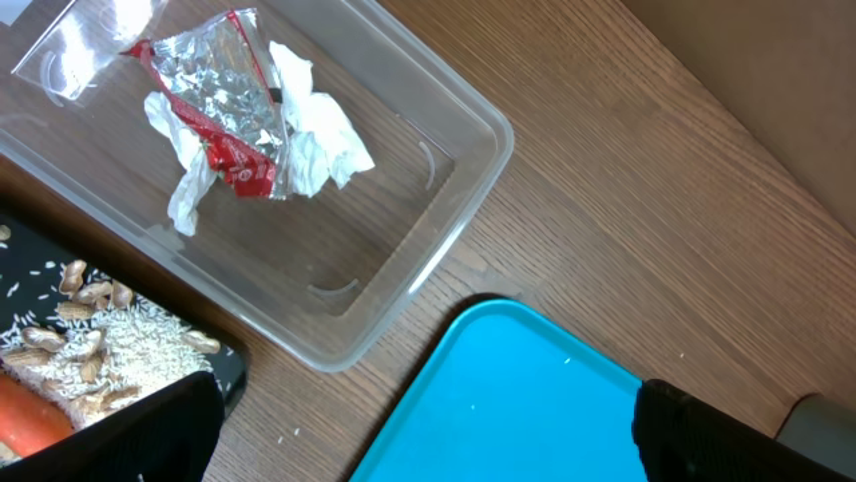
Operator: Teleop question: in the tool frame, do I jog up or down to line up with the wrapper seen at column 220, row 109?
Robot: For pointing at the wrapper seen at column 220, row 109, the required vertical shift in the gripper frame is up.
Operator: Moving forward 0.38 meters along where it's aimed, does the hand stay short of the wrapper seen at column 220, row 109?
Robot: No
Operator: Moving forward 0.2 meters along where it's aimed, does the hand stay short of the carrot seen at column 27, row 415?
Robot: No
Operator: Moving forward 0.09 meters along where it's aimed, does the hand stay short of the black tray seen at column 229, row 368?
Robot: Yes
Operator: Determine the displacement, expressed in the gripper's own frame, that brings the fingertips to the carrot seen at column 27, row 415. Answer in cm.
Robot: In the end effector's own frame, reaching the carrot seen at column 27, row 415 takes a move of 26.6 centimeters to the left, 15.6 centimeters down and 13.4 centimeters forward.
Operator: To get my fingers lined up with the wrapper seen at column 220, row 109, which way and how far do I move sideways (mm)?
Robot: About 134 millimeters to the left.
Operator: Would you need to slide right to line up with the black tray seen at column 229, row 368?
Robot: No
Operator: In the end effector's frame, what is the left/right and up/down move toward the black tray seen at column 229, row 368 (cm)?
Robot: It's 14.9 centimeters to the left and 15.4 centimeters down.
